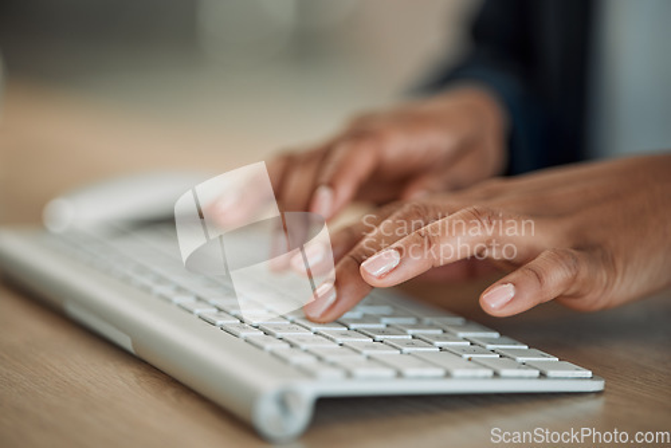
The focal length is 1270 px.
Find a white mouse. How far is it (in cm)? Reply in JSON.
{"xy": [120, 200], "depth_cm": 53.4}
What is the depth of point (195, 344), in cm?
33.0
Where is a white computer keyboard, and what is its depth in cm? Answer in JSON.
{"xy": [325, 344], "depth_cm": 33.4}
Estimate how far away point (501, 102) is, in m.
0.614
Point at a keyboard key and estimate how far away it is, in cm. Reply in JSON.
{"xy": [455, 365], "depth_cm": 32.9}
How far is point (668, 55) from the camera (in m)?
0.674
